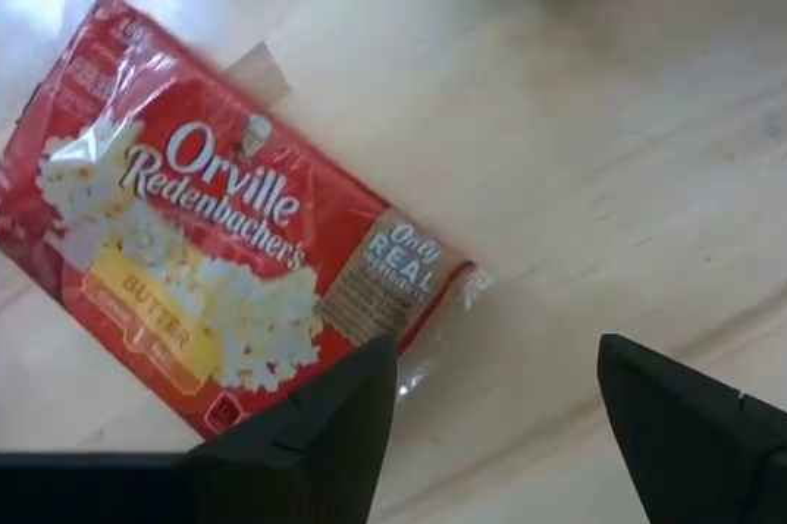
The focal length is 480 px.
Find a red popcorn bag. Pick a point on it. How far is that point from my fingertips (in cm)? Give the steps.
Where the fingertips would meet: at (500, 351), depth ~ 11.0 cm
Red popcorn bag: at (216, 251), depth ~ 15.4 cm
Ahead = object depth - fingertip depth = 15.4 - 11.0 = 4.4 cm
Right of the fingertips ~ -8.8 cm
Down from the fingertips ~ -2.4 cm
Straight-line distance = sqrt(ahead**2 + right**2 + down**2) = sqrt(4.4**2 + (-8.8)**2 + (-2.4)**2) = 10.1 cm
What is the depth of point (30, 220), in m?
0.17
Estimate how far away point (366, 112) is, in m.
0.16
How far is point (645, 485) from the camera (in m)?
0.09
